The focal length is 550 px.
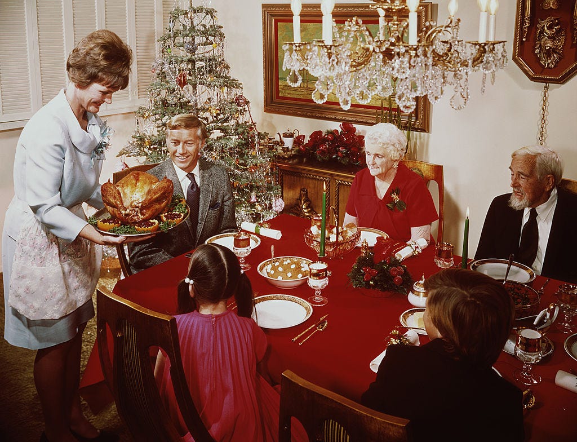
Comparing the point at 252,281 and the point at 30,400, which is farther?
the point at 30,400

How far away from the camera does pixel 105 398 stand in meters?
2.64

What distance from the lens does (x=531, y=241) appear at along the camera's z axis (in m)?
2.68

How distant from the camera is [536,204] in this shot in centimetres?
267

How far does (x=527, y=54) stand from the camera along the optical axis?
3484 millimetres

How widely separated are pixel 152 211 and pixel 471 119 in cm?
250

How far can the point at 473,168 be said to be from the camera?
3947 millimetres

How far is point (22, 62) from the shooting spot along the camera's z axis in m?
4.10

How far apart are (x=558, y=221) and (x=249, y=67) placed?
3.23 m

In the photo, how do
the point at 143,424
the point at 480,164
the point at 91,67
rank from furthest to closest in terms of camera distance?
the point at 480,164 > the point at 91,67 > the point at 143,424

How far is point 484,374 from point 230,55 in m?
4.32

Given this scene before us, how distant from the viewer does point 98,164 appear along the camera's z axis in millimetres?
2418

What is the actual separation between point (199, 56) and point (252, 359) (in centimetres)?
300

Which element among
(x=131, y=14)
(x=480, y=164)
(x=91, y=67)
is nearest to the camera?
(x=91, y=67)

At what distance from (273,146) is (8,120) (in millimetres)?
2013

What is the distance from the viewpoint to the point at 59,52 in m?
4.34

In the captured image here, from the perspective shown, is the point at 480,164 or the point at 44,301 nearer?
the point at 44,301

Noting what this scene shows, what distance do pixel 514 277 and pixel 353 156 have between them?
7.01 feet

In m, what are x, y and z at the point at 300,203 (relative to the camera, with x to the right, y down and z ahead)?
(0.10, -0.14, 4.55)

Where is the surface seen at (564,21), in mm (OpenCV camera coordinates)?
(1637, -1180, 3279)

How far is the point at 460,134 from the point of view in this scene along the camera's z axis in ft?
12.9

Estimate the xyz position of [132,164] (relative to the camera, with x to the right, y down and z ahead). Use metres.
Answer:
(-1.45, -0.52, 5.12)

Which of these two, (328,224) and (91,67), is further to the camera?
(328,224)
